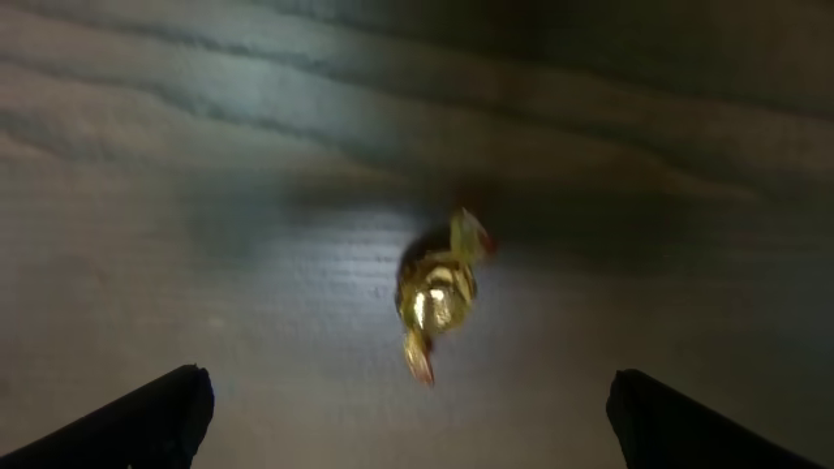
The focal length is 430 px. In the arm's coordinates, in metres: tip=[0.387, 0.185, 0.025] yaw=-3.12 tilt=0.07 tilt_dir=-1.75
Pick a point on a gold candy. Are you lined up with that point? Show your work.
Gold candy: pixel (437, 298)
Going straight down, the gripper lands at: (416, 317)
Offset right in the picture: about 0.005 m
Offset up in the picture: about 0.006 m
Picture right, in the arm's axes = (cos(yaw), sin(yaw)) = (cos(-3.12), sin(-3.12)) = (-1.000, -0.022)
Picture up, in the arm's axes = (-sin(yaw), cos(yaw)) = (0.022, -1.000)
Move = offset right * picture right + offset up * picture up = 0.005 * (-1.000, -0.022) + 0.006 * (0.022, -1.000) = (-0.005, -0.006) m
New position = tip + move = (0.387, 0.185) + (-0.005, -0.006) = (0.382, 0.179) m
Distance to move = sqrt((-0.005)^2 + (-0.006)^2) = 0.008 m
Lined up (within 0.02 m)? 0.008 < 0.02, so yes
